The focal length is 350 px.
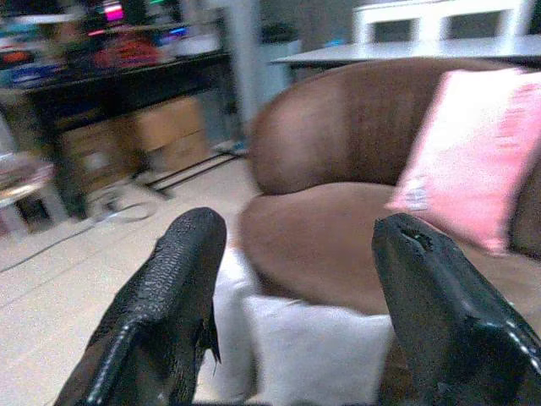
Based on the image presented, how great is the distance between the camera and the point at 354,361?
2.063 feet

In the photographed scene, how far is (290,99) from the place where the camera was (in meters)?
1.077

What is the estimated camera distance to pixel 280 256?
0.836 metres

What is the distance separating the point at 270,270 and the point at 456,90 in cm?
60.9

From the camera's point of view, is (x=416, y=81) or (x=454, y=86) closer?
(x=454, y=86)

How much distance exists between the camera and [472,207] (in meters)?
0.737

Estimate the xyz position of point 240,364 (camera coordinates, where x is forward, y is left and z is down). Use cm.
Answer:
(85.3, 8.8, 40.1)

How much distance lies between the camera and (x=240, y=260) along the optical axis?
87.4 centimetres

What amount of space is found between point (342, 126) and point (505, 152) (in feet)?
1.586

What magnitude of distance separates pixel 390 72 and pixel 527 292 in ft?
2.293

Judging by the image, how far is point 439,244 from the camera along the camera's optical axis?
2.96 inches

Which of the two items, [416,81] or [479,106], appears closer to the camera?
[479,106]

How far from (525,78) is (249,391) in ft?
3.168

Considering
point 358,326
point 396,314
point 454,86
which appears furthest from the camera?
point 454,86

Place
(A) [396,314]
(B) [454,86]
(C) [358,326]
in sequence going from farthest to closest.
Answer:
(B) [454,86] > (C) [358,326] > (A) [396,314]

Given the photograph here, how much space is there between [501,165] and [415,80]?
41.9 centimetres

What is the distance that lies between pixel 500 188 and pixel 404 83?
1.506 ft

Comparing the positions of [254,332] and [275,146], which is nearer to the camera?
[254,332]

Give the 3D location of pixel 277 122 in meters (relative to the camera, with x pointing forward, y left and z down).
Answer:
(1.045, -0.004, -0.241)

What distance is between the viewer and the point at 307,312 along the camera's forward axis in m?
0.665

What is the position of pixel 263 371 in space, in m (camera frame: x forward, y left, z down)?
(0.713, 0.027, 0.349)

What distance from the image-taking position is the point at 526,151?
690 millimetres

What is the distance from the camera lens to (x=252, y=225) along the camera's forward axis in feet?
3.127
